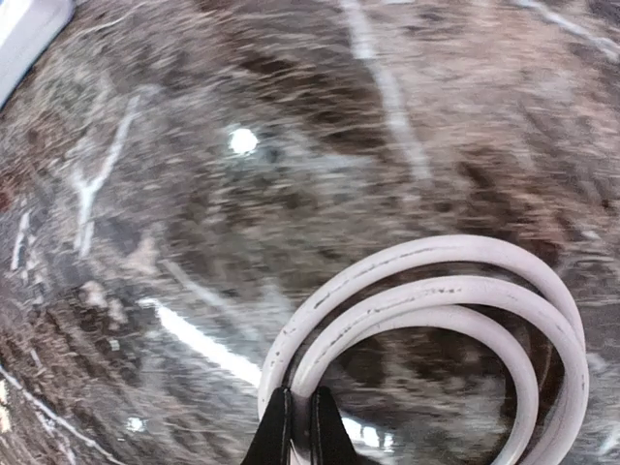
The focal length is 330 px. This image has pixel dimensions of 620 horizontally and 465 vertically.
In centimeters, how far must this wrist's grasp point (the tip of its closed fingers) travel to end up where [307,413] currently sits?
0.4

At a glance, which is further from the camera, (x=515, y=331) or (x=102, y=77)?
(x=102, y=77)

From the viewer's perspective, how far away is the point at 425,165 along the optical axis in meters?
0.088

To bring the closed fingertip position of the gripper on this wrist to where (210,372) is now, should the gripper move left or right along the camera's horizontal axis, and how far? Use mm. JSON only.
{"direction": "left", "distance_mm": 33}

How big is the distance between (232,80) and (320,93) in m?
0.030

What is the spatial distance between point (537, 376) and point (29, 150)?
241 millimetres

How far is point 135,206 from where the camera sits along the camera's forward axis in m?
0.113

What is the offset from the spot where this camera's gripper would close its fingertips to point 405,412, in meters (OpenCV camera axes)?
(0.034, 0.007, 0.001)

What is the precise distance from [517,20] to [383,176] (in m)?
0.073

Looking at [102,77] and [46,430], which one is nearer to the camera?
[102,77]

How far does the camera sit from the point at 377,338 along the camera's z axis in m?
0.095

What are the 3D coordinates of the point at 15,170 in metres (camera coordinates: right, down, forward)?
(-0.157, -0.035, 0.134)

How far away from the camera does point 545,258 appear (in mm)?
81

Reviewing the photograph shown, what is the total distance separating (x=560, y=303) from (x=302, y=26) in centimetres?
11.9

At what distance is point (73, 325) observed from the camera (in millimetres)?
128

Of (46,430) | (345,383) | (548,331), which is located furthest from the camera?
(46,430)

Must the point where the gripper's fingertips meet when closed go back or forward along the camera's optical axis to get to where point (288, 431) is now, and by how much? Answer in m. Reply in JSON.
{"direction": "back", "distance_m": 0.019}

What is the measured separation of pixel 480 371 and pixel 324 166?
8.1 cm

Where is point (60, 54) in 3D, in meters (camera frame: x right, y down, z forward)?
(-0.123, -0.091, 0.122)

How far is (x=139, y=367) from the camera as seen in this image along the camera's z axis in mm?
119

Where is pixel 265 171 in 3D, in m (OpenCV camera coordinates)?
(-0.011, -0.019, 0.100)

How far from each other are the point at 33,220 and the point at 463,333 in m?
0.193

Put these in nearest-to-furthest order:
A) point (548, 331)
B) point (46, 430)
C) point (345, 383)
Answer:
point (548, 331), point (345, 383), point (46, 430)

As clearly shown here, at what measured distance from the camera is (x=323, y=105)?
0.094 meters

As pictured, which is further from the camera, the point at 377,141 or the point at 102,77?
the point at 102,77

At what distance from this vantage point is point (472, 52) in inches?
3.22

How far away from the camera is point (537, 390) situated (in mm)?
80
